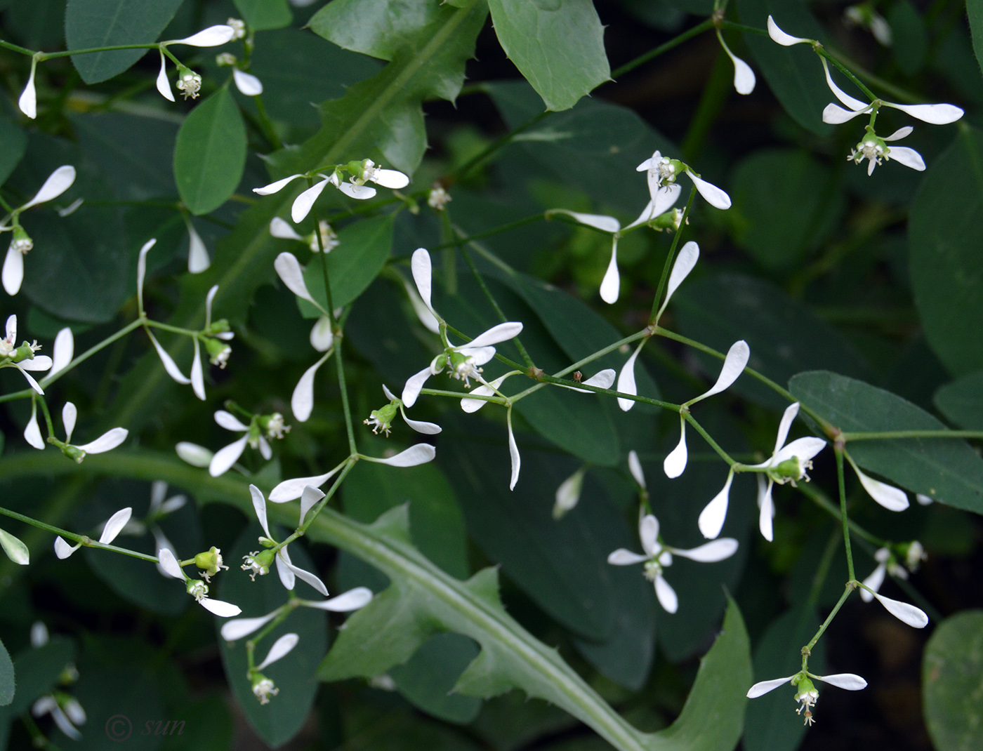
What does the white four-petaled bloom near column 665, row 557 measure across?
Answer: The real width of the white four-petaled bloom near column 665, row 557 is roughly 2.9 cm.
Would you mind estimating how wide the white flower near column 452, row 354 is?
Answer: From the image, the width of the white flower near column 452, row 354 is estimated at 2.4 cm.
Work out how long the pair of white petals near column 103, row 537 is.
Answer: Tip to tip, the pair of white petals near column 103, row 537 measures about 1.6 cm.
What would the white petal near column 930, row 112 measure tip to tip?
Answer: Along its longest axis, the white petal near column 930, row 112 measures 1.5 cm.
